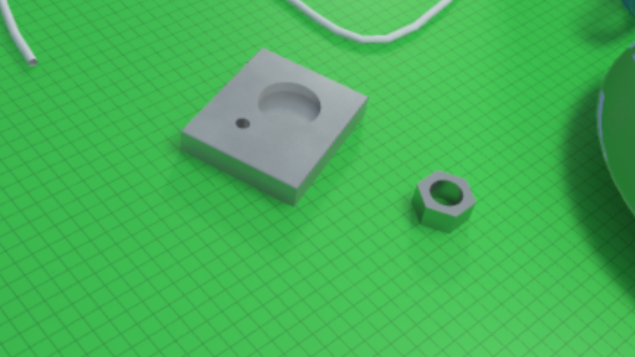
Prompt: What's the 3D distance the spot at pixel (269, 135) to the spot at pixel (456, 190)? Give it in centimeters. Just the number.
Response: 9.5

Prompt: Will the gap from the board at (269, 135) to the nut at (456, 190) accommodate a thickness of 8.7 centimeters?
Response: Nope.

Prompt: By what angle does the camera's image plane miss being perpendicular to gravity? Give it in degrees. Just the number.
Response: 42

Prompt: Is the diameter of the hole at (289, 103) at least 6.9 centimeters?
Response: Nope.

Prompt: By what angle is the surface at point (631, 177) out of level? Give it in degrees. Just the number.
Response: 34

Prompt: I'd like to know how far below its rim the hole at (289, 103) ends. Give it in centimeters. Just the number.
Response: 0.6

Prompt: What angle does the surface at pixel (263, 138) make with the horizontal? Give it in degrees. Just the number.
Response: 0

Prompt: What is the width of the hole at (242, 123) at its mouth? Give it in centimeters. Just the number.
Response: 0.7

